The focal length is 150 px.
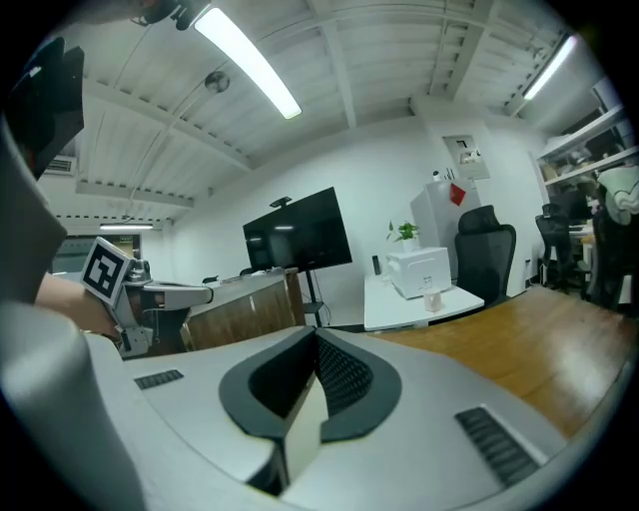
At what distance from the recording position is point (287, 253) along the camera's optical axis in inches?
60.99

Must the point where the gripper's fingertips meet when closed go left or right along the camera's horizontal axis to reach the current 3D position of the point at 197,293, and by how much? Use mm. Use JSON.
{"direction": "left", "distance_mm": 149}

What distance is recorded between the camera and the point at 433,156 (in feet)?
4.59

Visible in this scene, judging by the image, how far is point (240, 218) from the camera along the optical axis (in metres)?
2.33

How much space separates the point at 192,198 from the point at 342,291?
3.58 metres

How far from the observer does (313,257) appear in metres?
1.44

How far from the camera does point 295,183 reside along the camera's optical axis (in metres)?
2.00

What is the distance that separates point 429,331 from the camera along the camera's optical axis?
0.48 m

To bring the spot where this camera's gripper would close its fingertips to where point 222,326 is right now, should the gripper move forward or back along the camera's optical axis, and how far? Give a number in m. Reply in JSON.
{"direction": "forward", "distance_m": 0.425}

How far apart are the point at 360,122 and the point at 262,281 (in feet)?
7.70

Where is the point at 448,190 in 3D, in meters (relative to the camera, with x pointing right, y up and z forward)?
(1.133, 0.532, 0.976)

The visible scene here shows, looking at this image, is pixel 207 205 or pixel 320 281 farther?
pixel 207 205

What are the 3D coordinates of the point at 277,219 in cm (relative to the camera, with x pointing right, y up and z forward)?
(-40.5, 36.1, 156.8)

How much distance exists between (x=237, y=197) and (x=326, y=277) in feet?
6.57

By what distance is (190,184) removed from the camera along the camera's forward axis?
2.21 meters

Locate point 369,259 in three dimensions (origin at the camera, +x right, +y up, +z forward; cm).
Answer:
(66.2, -8.7, 175.7)

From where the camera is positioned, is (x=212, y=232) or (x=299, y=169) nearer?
(x=299, y=169)

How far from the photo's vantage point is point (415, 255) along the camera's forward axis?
772 mm

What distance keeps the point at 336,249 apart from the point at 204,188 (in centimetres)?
297.1

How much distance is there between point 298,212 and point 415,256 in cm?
110.3

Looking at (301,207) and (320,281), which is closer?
(301,207)

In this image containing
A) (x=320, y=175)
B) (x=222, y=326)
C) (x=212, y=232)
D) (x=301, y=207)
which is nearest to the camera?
(x=222, y=326)

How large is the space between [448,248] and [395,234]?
2.206 feet

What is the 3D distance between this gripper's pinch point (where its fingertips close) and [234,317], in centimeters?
65.3

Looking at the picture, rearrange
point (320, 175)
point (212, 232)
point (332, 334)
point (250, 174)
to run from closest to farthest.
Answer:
point (332, 334), point (320, 175), point (250, 174), point (212, 232)

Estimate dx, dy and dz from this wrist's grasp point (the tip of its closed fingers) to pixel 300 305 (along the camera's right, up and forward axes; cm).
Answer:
(-12.0, -40.0, 113.7)

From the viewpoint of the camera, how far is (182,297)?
0.500ft
